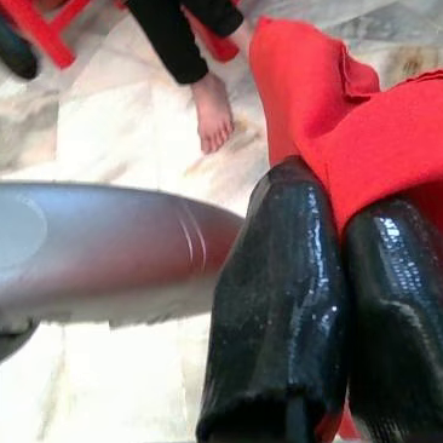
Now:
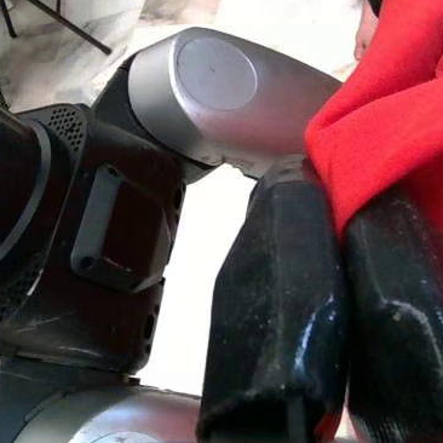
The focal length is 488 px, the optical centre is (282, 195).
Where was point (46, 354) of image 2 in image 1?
out of view
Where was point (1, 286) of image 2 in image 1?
out of view
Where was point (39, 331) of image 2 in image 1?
out of view
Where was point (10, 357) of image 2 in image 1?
out of view
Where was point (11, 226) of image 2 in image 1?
out of view
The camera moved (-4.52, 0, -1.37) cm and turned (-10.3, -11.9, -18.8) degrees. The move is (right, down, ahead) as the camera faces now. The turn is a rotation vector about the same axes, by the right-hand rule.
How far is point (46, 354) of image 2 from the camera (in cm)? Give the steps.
Same point in image 1: out of view, so can't triangulate
Estimated depth ≈ 20.8 cm
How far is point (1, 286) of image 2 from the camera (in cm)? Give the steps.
Same point in image 1: out of view, so can't triangulate
Estimated depth ≈ 19.0 cm
